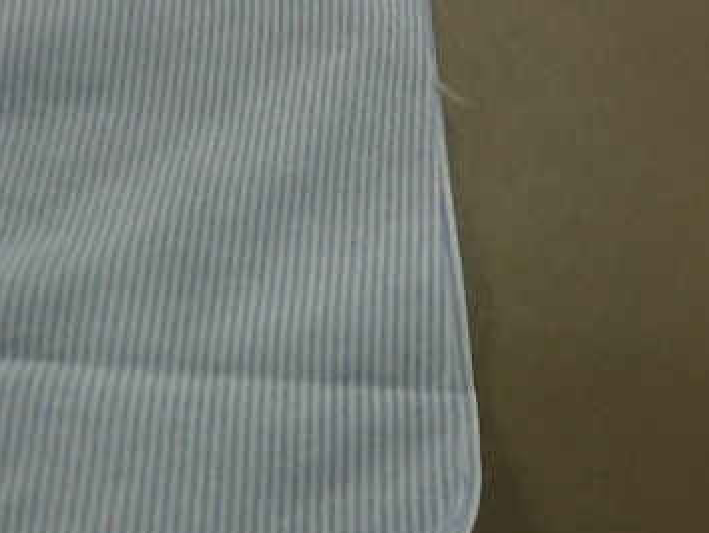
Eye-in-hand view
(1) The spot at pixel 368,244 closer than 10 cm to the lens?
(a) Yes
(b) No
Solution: b
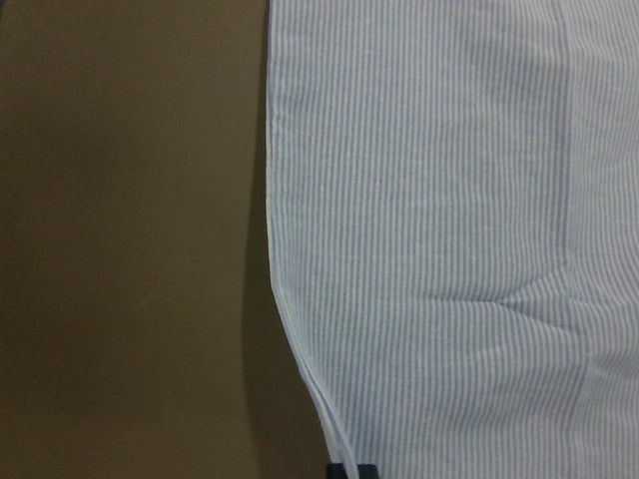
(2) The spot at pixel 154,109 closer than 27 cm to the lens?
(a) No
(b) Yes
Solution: b
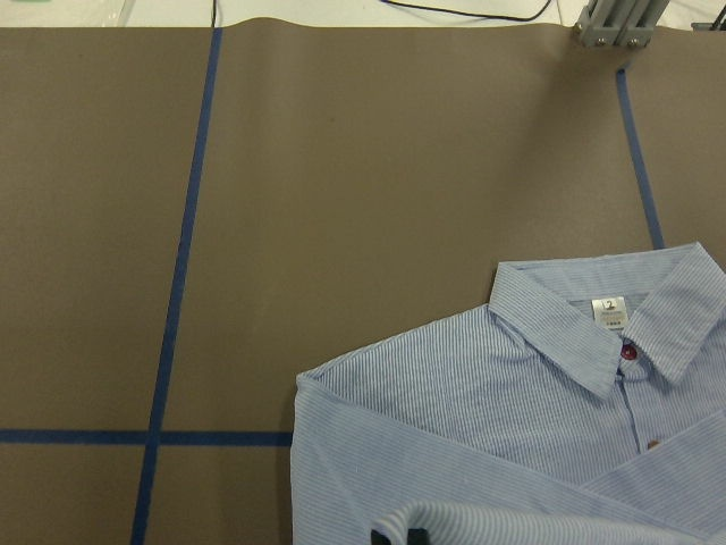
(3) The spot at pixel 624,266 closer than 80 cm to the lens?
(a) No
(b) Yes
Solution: b
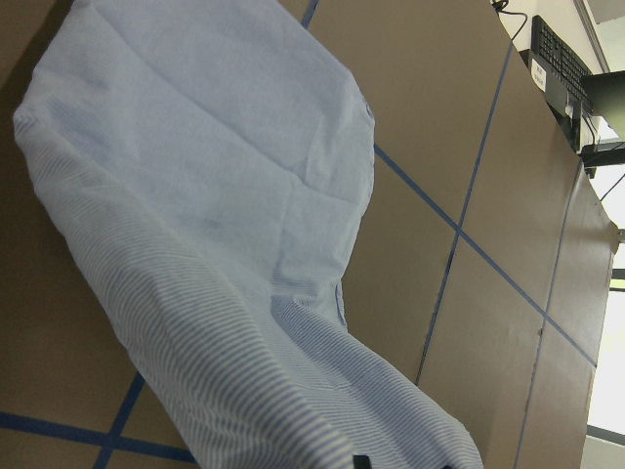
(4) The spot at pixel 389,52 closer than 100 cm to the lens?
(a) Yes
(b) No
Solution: a
